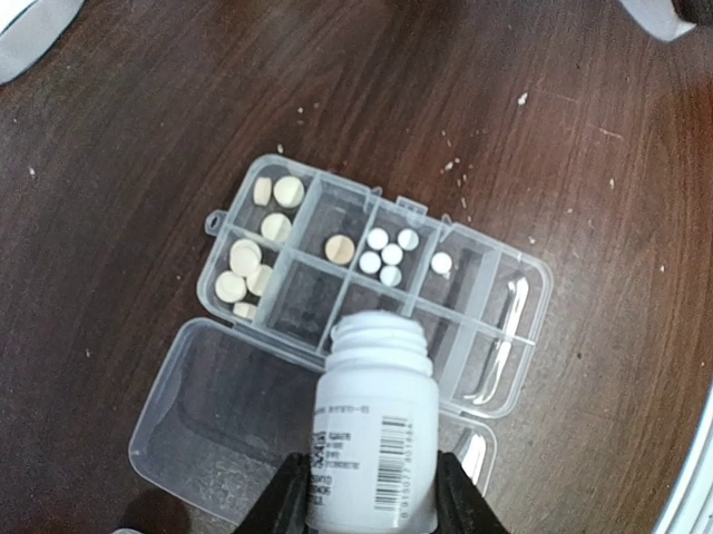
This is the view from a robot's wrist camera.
How far is the spot at column 137, row 330 from me, looking through this camera? Reply in plain English.
Answer:
Approximately 14.3 centimetres.
With the spot at column 401, row 486 as zero, what's the depth of the spot at column 329, row 191? Reply in plain English.
Answer:
Close to 7.2 centimetres.
Quick sanity check: the spot at column 448, row 426 more than 6 centimetres out from the camera? (yes/no)
Answer:
Yes.
Find the distance between the spot at column 66, row 137 and the camera. Reply in plain English.
Answer:
I'd estimate 15.2 centimetres.
distance from camera to the spot at column 521, row 216? Reply in plain English.
Answer:
Around 15.9 centimetres.
How far off is the spot at column 124, row 461 from whoever took this picture? Reply in plain English.
Answer:
I'd estimate 13.4 centimetres.
How far does the spot at column 448, row 426 sit from the spot at column 329, row 191? Reply in plain English.
Answer:
Close to 10.7 centimetres.
Can you measure the spot at column 401, row 486 to the spot at column 137, row 330? Reply in plain English.
Answer:
Just about 13.0 centimetres.
